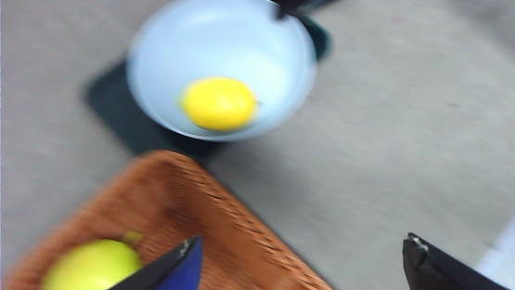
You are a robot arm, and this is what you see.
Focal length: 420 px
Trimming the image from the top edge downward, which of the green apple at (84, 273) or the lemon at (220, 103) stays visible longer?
the green apple
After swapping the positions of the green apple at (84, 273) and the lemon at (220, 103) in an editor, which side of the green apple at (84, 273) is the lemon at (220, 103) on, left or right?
left
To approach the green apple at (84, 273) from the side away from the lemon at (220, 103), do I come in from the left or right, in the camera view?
left
